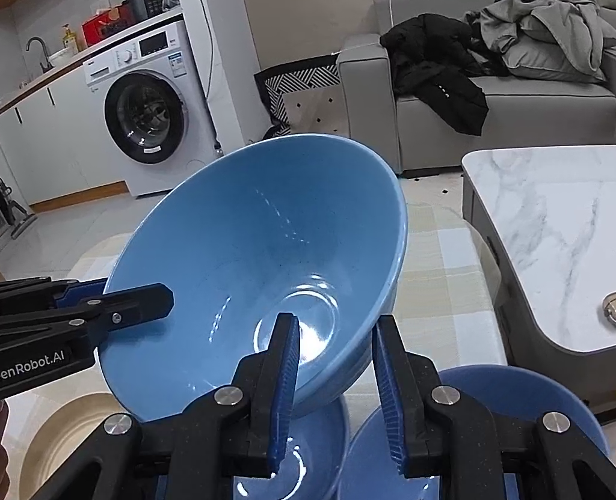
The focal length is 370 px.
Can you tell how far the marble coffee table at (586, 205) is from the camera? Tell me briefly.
The distance from the camera to the marble coffee table at (586, 205) is 25.1 in.
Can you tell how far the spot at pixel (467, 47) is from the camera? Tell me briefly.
The distance from the camera to the spot at pixel (467, 47) is 59.0 in.
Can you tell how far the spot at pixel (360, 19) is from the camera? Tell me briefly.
The distance from the camera to the spot at pixel (360, 19) is 75.1 in.
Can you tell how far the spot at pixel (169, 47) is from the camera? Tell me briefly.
The distance from the camera to the spot at pixel (169, 47) is 61.5 in.
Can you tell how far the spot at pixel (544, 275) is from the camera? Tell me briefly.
The distance from the camera to the spot at pixel (544, 275) is 20.9 in.
